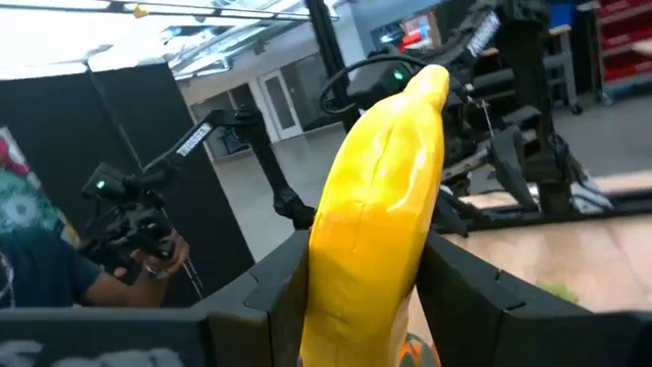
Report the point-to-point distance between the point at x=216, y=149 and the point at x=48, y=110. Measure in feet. 12.9ft
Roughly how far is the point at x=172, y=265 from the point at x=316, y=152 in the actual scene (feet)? 14.8ft
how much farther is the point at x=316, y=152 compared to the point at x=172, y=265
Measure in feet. 14.7ft
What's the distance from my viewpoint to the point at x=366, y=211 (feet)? 0.3ft
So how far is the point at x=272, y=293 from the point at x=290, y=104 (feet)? 18.1ft
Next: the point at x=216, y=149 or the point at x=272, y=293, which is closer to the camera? the point at x=272, y=293
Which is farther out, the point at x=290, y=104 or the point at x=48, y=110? the point at x=290, y=104
